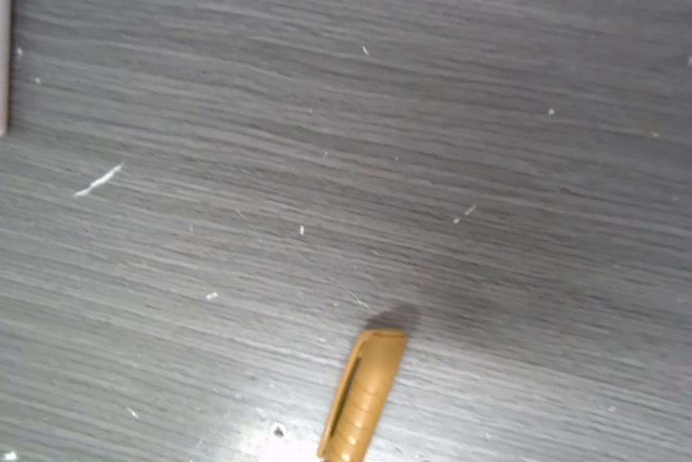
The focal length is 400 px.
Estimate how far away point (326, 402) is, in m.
0.151
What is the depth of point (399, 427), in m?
0.148
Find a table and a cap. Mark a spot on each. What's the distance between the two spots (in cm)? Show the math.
Table: pixel (637, 138), depth: about 13.2 cm
Cap: pixel (365, 398), depth: about 14.4 cm
Offset across the image: about 12.3 cm
Depth offset = 14.4 - 13.2 = 1.2 cm
Distance = sqrt(offset across the image^2 + depth offset^2) = sqrt(12.3^2 + 1.2^2) = 12.4 cm
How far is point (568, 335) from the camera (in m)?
0.138
